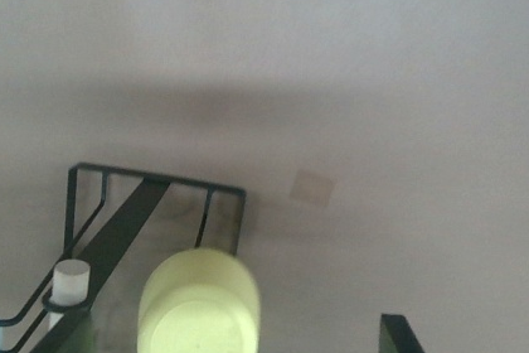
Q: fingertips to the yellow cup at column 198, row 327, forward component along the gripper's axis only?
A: 2.3 inches
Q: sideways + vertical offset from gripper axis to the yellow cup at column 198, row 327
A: left by 0.9 inches / down by 1.2 inches
